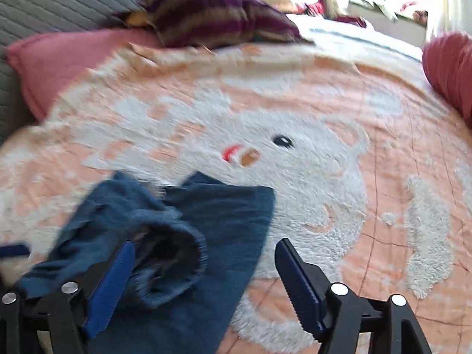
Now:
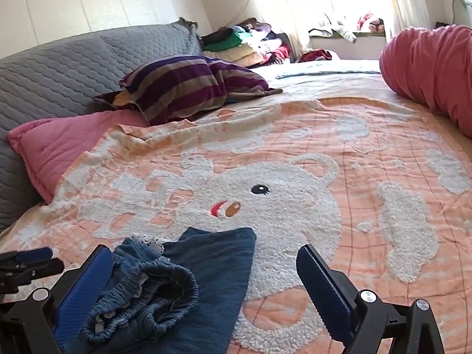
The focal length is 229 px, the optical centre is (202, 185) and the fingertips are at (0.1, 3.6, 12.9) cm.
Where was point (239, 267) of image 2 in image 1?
[252, 238]
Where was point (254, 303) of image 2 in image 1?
[261, 284]
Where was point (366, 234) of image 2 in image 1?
[389, 227]
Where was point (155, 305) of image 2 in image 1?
[150, 271]
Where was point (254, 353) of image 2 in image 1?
[252, 347]
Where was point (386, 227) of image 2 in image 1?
[410, 227]
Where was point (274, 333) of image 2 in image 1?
[278, 327]
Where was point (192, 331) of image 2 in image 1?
[185, 310]
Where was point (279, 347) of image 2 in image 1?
[281, 344]
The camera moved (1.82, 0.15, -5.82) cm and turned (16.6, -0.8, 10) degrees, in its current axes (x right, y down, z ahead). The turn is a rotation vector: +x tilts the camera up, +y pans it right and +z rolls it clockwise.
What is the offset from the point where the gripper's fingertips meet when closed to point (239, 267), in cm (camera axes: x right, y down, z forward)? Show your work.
Same point in image 1: (252, 238)
Lens distortion: small
With the camera's turn undone = (252, 238) rotated by (-16.6, 0.8, -10) degrees = (277, 304)
Shift in x = 277 - 239 = 38 px
Pixels from centre = 277 - 202 = 75 px
Depth = (focal length * move right - pixels from centre * move ahead) / shift = (229 * 1.82 - 75 * (-5.82)) / 38 = (416.78 - (-436.5)) / 38 = 853.28 / 38 = 22.5 cm
Right of the camera ~ 3.9 cm
Down from the camera ~ 8.4 cm
Offset = (right, down, depth) - fingertips = (3.9, 8.4, 22.5) - (0.1, 3.6, 12.9) = (3.8, 4.8, 9.6) cm
Between the fingers? no
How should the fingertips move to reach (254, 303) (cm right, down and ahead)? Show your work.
Same point in image 1: (261, 284)
Lens distortion: too large to triangulate
Depth ~ 20.6 cm
Right of the camera ~ 5.3 cm
Down from the camera ~ 11.9 cm
Offset = (right, down, depth) - fingertips = (5.3, 11.9, 20.6) - (0.1, 3.6, 12.9) = (5.2, 8.3, 7.7) cm
Between the fingers? no
